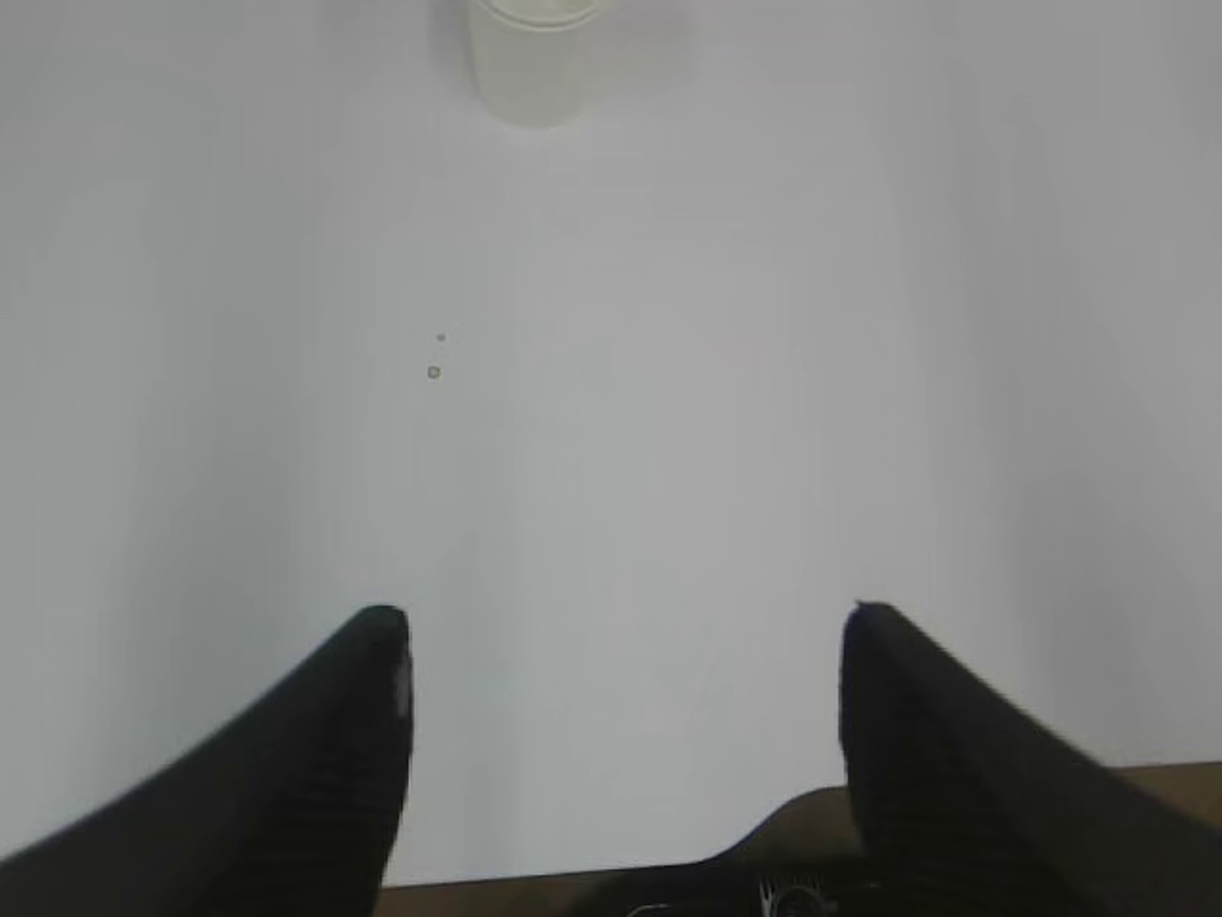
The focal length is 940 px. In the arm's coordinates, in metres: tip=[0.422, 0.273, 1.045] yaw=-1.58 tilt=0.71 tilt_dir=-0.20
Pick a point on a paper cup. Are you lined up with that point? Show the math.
Paper cup: at (529, 58)
Spot straight below the gripper: (505, 725)
Offset right in the picture ≈ -0.006 m, ignoring height (the point only appears right of the landing spot because of the viewpoint)
Offset up in the picture ≈ 0.281 m
Picture right, in the arm's axes = (cos(yaw), sin(yaw)) = (cos(-1.58), sin(-1.58)) = (-0.009, -1.000)
Picture up, in the arm's axes = (-sin(yaw), cos(yaw)) = (1.000, -0.009)
Move = offset right * picture right + offset up * picture up = -0.006 * (-0.009, -1.000) + 0.281 * (1.000, -0.009) = (0.281, 0.003) m
New position = tip + move = (0.422, 0.273) + (0.281, 0.003) = (0.703, 0.276) m
Length of the move = sqrt(0.281^2 + 0.003^2) = 0.281 m
Lined up (within 0.02 m)? 0.281 >= 0.02, so no
